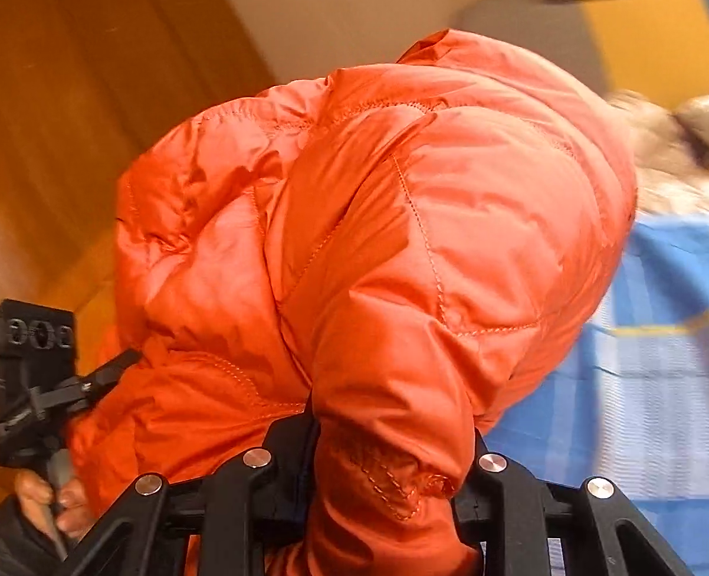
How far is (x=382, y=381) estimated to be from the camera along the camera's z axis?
73mm

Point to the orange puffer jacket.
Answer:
(387, 238)

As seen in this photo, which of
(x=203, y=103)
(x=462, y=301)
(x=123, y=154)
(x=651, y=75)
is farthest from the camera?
(x=203, y=103)

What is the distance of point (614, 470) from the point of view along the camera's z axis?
0.173 metres

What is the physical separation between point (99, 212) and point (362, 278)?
1.191 meters

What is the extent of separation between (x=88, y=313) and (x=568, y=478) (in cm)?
119.6

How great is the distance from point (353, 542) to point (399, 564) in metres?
0.011

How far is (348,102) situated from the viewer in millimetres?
151

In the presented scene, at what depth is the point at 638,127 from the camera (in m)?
0.553

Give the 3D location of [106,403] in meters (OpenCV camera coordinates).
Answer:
(-0.130, 0.058, 0.151)

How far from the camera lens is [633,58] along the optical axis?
0.565 metres

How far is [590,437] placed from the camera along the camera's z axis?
0.663 ft

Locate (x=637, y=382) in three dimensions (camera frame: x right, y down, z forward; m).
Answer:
(0.214, 0.070, 0.208)

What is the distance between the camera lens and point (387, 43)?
1.149 m

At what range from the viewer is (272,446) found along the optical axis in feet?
0.287

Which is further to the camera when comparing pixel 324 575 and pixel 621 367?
pixel 621 367

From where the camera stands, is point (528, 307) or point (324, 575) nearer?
point (324, 575)

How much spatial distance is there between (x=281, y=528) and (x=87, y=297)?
1.157 metres
